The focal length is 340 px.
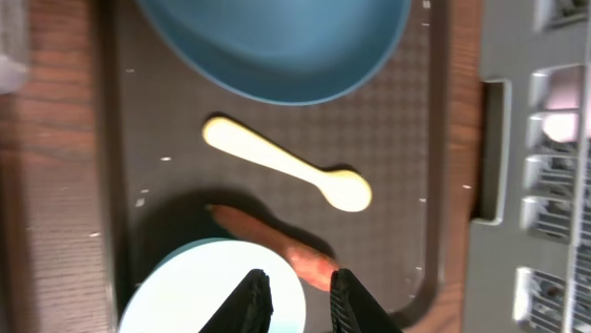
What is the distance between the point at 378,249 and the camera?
327 millimetres

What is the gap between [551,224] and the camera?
0.311 m

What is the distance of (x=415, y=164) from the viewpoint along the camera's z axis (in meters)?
0.336

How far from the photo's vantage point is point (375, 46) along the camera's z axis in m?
0.260

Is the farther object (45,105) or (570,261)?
(570,261)

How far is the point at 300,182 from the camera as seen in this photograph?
0.939ft

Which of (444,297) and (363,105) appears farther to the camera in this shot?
(444,297)

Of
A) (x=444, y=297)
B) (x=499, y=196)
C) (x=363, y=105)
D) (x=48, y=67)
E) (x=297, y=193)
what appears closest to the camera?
(x=48, y=67)

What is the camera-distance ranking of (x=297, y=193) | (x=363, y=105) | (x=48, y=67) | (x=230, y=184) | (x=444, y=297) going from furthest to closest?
(x=444, y=297) > (x=363, y=105) > (x=297, y=193) > (x=230, y=184) > (x=48, y=67)

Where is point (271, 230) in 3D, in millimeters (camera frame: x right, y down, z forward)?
(-18, 49, 262)

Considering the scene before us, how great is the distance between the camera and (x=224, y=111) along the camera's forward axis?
0.836 feet

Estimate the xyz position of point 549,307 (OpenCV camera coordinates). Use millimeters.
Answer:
(237, 131, 314)

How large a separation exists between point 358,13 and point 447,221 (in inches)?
9.17

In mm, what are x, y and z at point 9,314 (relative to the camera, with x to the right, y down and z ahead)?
(-179, 93, 212)

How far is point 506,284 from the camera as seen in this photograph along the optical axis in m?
0.343

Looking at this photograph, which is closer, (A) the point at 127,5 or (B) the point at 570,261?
(A) the point at 127,5

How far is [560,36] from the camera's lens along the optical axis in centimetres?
29.6

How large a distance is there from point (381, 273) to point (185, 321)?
18.5 cm

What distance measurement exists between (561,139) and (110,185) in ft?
1.226

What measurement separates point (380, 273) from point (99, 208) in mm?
250

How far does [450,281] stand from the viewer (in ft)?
1.233

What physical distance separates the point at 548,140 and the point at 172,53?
0.336 meters

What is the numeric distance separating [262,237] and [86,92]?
154 mm
